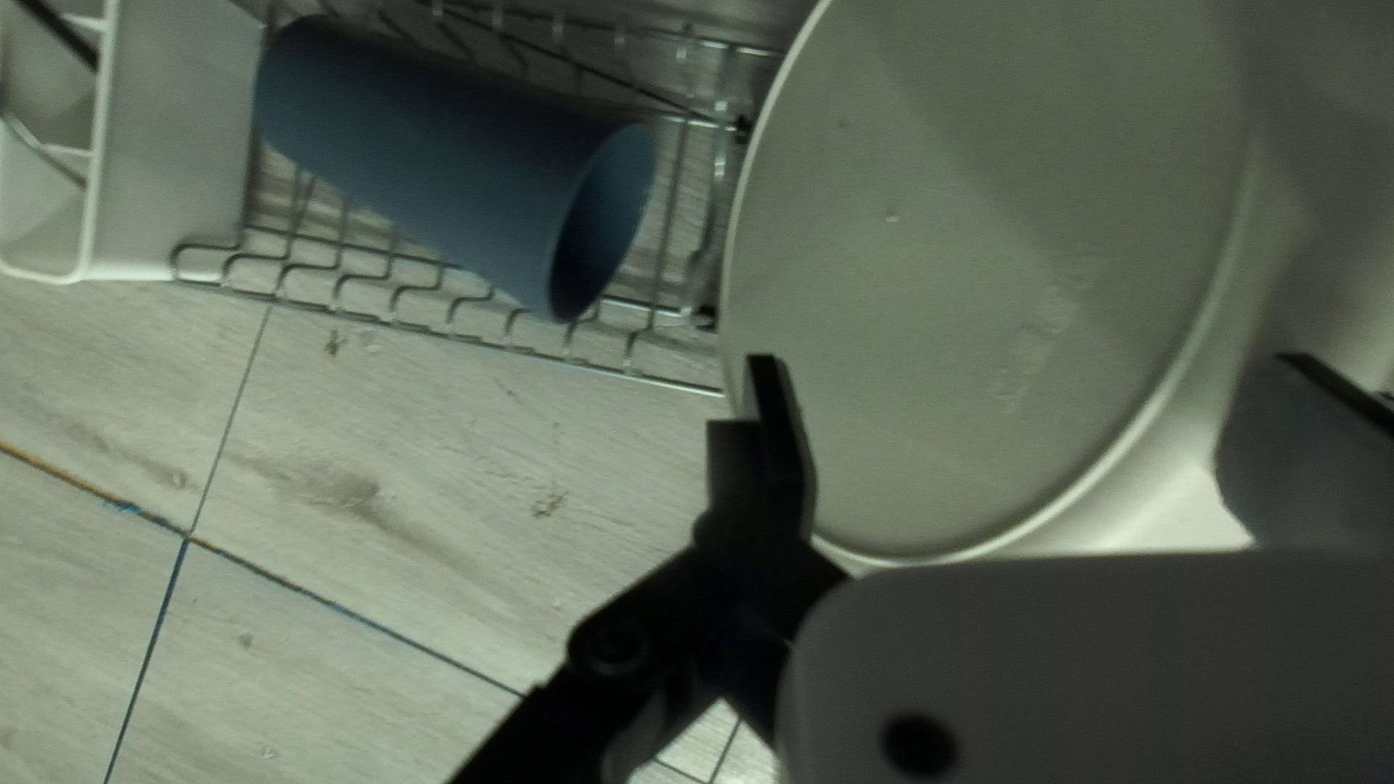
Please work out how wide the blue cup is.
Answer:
about 7.1 cm
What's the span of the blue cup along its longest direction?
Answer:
about 16.3 cm
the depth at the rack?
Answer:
about 37.4 cm
